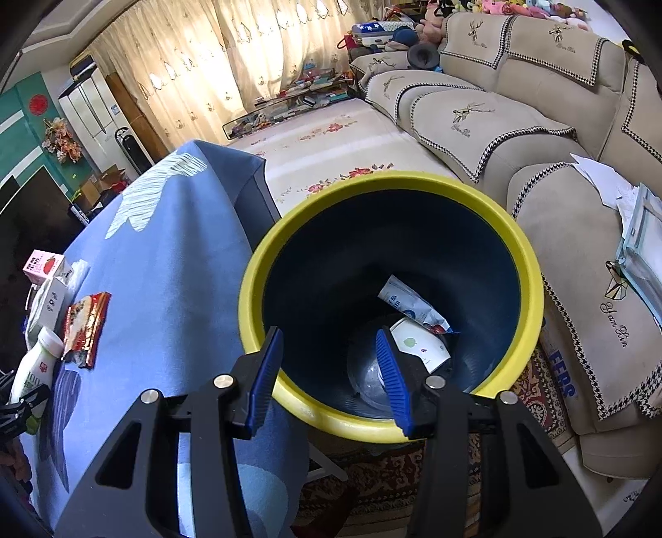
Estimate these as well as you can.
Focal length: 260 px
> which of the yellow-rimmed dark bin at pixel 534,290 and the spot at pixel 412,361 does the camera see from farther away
the yellow-rimmed dark bin at pixel 534,290
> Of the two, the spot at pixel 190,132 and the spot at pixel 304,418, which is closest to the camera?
the spot at pixel 304,418
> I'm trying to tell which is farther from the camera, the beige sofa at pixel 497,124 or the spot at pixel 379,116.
the spot at pixel 379,116
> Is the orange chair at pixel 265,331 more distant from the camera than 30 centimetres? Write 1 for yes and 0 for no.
not in frame
